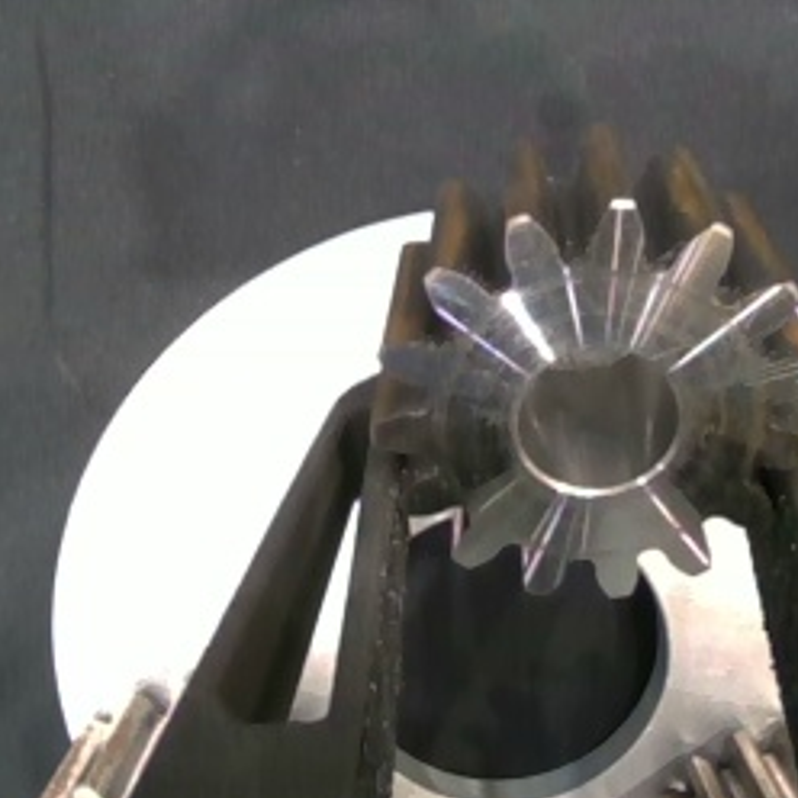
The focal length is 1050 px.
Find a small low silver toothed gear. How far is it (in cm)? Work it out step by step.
Pixel: (619, 387)
Edge pixels: (464, 488), (766, 287)
Span in the image = √((766 - 464)² + (488 - 287)²) = 363 px
True span ≈ 3.5 cm
Distance from the camera = focal length × true span / span in the image = 1050 × 3.5 / 363 = 10.1 cm
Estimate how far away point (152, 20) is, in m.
0.145
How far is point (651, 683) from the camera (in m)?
0.164
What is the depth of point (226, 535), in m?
0.156
